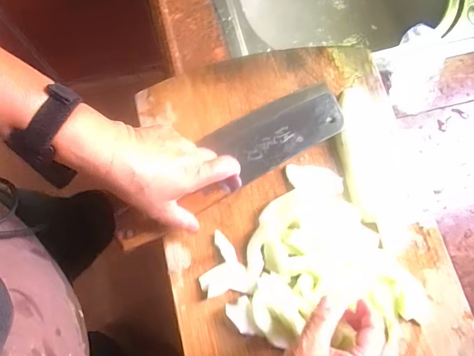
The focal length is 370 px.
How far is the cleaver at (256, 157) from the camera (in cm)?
40.9
